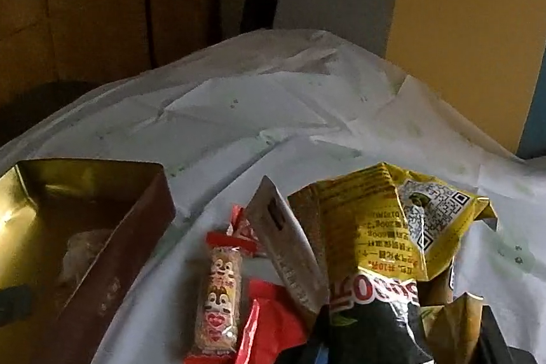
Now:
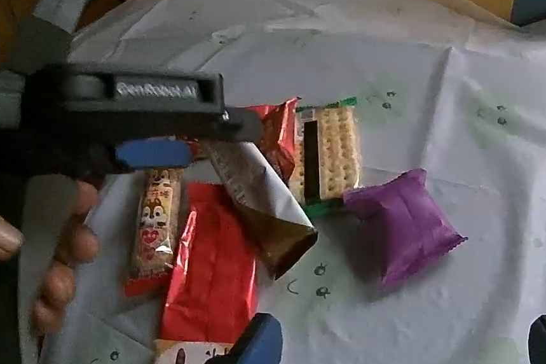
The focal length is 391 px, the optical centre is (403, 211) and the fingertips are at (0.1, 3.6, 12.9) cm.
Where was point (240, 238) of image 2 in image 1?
[301, 336]
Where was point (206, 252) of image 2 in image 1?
[269, 344]
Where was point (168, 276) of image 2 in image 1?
[231, 359]
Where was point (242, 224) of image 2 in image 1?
[303, 324]
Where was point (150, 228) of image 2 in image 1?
[216, 312]
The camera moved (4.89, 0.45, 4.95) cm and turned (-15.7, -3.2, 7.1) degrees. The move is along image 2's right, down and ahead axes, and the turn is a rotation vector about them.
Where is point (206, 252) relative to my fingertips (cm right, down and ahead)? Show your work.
Match in image 1: (269, 344)
Lens distortion: too large to triangulate
Depth by eye ≈ 21.1 cm
Right of the camera ≈ -11.7 cm
Down from the camera ≈ 2.4 cm
From the fingertips = (right, down, depth) - fingertips = (-11.7, 2.4, 21.1) - (0.1, 3.6, 12.9) = (-11.8, -1.2, 8.2) cm
Would the fingertips close on that exact spot? no
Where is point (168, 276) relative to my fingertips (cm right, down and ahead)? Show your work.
Match in image 1: (231, 359)
Lens distortion: too large to triangulate
Depth by eye ≈ 20.1 cm
Right of the camera ≈ -14.1 cm
Down from the camera ≈ 3.9 cm
From the fingertips = (right, down, depth) - fingertips = (-14.1, 3.9, 20.1) - (0.1, 3.6, 12.9) = (-14.2, 0.3, 7.2) cm
Would the fingertips close on that exact spot? no
